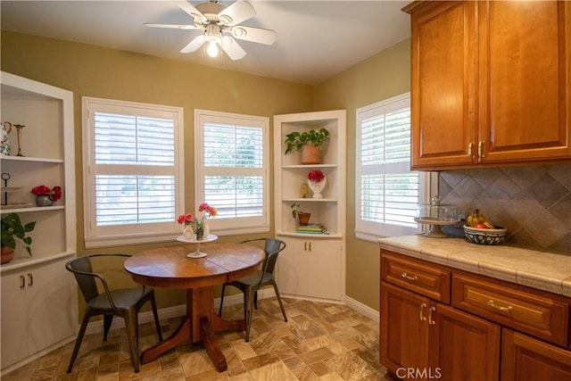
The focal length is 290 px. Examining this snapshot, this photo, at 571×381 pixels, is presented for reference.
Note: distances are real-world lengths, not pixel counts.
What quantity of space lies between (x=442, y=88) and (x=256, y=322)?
2554 millimetres

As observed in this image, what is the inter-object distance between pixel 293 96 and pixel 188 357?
3.01 meters

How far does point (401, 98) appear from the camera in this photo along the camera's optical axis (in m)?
2.55

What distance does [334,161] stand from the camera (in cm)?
340

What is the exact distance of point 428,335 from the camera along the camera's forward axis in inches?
66.2

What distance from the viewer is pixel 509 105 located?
1.56 m

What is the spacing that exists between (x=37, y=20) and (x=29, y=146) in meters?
1.00

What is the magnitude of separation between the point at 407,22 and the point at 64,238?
3.40 meters

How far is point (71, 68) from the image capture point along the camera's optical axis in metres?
2.57

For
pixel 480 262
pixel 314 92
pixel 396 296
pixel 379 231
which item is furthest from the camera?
pixel 314 92

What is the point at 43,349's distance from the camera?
7.47 ft

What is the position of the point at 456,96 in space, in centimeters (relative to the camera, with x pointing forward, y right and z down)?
(182, 108, -59)

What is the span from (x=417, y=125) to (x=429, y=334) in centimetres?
137

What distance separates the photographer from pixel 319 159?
11.6 feet

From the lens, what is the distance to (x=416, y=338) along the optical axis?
1.76 meters

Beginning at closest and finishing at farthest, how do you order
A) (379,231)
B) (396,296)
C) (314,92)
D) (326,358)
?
(396,296), (326,358), (379,231), (314,92)

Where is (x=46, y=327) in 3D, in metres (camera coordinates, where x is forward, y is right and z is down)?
(2.31, -1.91, 1.10)

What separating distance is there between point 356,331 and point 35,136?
3.29 m

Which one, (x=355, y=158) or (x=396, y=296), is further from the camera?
(x=355, y=158)

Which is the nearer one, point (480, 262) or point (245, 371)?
point (480, 262)

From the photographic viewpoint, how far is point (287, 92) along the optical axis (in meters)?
3.64

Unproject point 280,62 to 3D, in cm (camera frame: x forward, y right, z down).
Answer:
(310, -5, -137)
